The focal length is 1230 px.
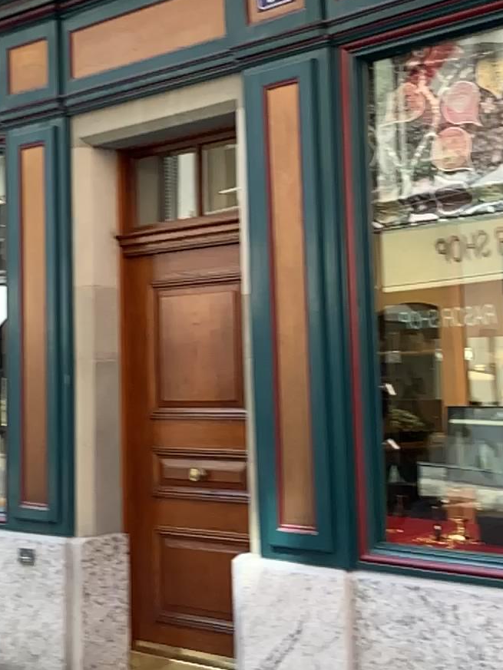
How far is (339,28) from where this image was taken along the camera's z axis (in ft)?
16.1

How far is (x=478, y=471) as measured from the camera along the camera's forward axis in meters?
4.94

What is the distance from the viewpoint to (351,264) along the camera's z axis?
4968 mm

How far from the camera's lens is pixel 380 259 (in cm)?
500

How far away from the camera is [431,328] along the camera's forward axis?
16.3ft

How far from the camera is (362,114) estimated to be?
4.96 metres
